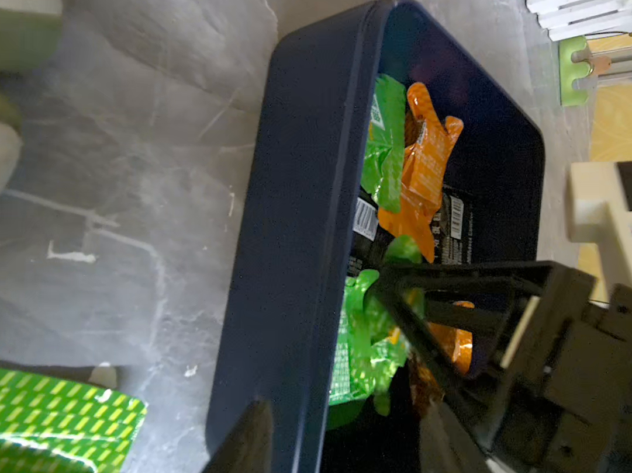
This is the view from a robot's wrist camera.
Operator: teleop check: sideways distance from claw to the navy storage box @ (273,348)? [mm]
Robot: 23 left
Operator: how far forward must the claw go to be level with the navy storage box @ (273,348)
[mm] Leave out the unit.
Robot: 39
